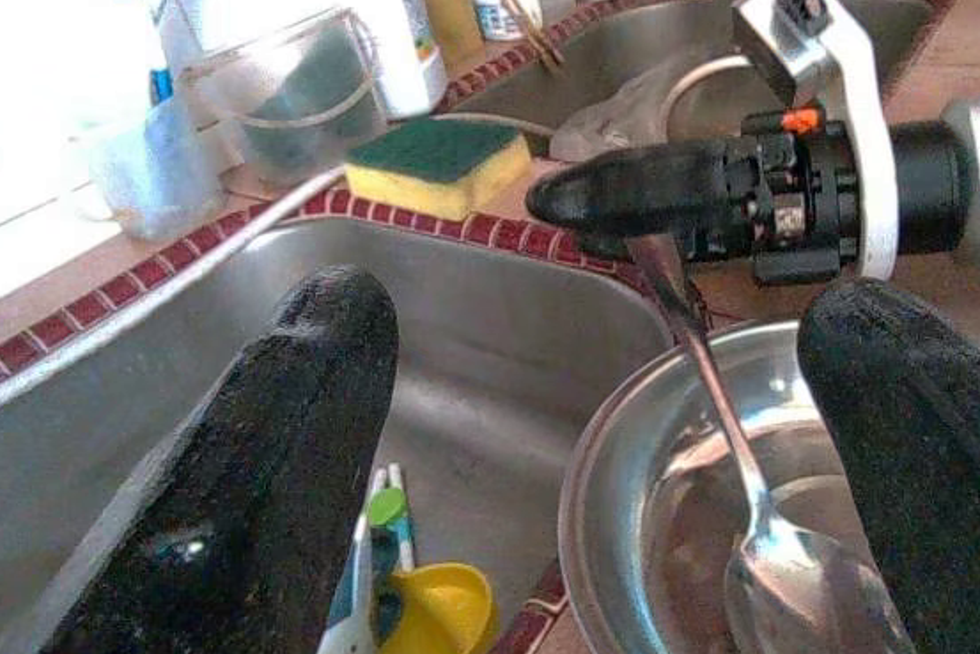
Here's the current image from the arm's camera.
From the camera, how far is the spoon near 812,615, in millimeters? Roughly 180 millimeters from the viewpoint.
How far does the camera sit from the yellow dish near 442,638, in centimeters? The camera is 32.0 centimeters from the yellow dish near 442,638.
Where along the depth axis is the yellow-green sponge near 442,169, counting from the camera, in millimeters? Looks like 402 millimeters.
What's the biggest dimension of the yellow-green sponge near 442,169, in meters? Around 0.107 meters long.
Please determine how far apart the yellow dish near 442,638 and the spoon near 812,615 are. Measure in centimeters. Best guess: 19.8 centimeters.
